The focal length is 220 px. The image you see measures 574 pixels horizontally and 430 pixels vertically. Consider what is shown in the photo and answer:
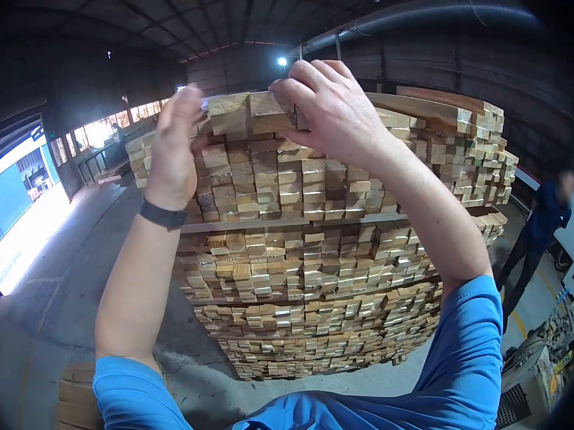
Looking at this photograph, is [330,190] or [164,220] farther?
[330,190]

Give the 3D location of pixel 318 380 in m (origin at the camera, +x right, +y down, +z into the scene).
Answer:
(0.256, 1.187, 1.260)

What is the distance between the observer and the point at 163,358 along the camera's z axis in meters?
1.362

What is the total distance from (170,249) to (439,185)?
1.109 ft

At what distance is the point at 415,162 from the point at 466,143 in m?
0.445

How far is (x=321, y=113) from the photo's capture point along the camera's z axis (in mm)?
203

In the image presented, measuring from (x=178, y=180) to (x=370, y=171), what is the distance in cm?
20.9

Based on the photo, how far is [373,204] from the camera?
0.523m

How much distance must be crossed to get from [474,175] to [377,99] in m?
0.408

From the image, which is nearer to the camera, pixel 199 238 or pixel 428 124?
pixel 428 124

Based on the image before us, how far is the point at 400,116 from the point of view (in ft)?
1.346

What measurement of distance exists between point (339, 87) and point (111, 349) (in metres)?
0.412

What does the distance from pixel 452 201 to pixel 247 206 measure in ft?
1.378

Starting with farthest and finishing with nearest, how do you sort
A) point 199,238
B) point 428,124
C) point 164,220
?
point 199,238
point 428,124
point 164,220

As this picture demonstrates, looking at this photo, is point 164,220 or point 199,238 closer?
point 164,220

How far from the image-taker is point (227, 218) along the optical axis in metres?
0.534

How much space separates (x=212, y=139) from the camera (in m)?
0.415

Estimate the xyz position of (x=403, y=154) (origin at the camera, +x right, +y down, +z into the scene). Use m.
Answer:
(0.133, -0.069, 0.220)

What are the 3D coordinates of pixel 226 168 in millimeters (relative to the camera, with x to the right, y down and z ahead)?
(-130, -102, 463)

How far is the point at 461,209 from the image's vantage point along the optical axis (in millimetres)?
222

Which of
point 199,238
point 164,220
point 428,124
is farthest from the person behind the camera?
point 199,238

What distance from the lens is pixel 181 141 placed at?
19.4cm

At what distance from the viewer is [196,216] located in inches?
21.09
